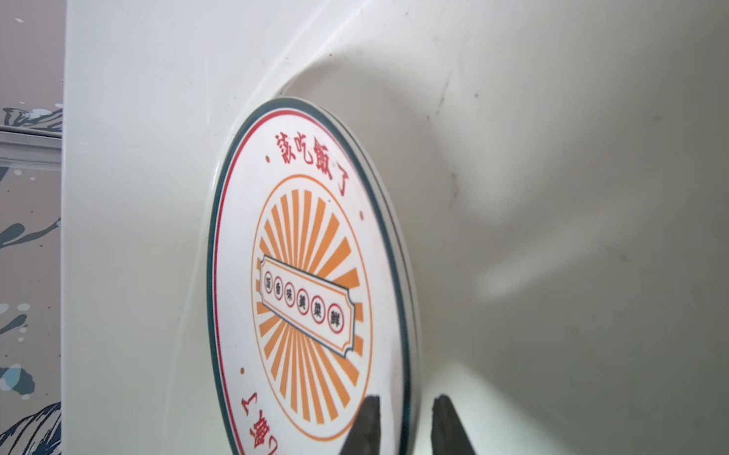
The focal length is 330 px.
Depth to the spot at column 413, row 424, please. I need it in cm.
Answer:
10.4 cm
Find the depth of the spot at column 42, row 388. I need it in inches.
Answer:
20.7 in
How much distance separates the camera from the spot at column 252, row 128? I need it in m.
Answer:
0.169 m
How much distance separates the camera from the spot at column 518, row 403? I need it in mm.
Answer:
89 mm
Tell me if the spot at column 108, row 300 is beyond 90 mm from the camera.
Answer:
yes
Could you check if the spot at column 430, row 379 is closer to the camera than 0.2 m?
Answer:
yes
